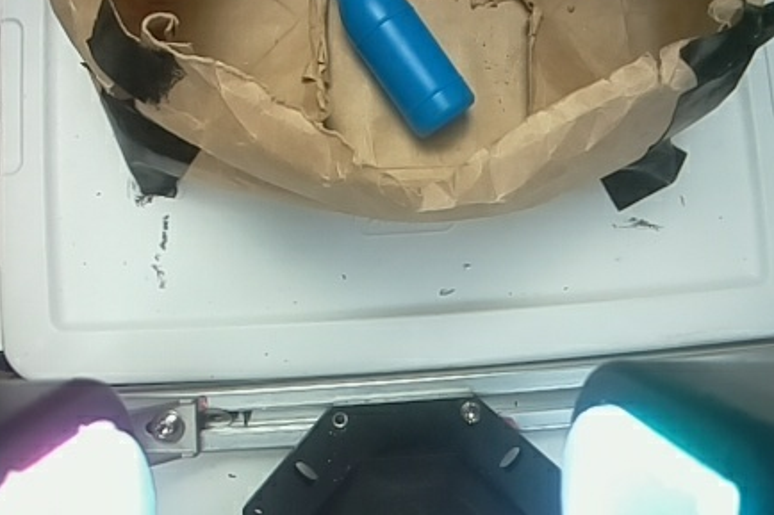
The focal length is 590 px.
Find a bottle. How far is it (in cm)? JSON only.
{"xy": [391, 40], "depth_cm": 28.8}
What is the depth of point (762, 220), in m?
0.306
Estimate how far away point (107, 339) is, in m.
0.312
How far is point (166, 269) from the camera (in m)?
0.314
